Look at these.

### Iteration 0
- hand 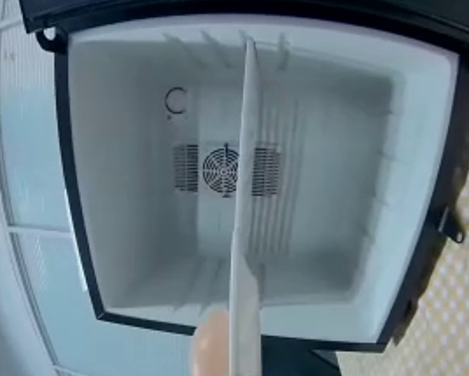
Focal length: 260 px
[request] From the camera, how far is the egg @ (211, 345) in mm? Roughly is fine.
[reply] 131mm

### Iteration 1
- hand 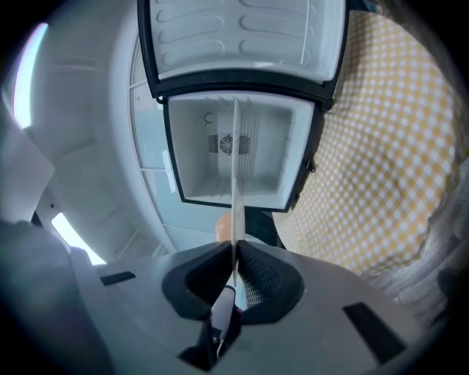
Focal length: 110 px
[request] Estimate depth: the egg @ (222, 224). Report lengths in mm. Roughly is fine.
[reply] 147mm
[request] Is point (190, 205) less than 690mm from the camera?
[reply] no
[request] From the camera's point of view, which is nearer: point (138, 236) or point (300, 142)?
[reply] point (300, 142)
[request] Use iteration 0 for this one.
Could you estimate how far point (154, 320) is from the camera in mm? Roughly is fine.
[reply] 345mm
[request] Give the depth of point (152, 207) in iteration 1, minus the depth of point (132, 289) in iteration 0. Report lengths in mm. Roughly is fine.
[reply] 1240mm
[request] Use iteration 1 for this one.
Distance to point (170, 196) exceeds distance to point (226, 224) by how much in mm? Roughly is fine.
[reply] 1341mm
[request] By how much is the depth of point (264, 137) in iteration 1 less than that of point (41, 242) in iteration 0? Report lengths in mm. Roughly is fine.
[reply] 797mm
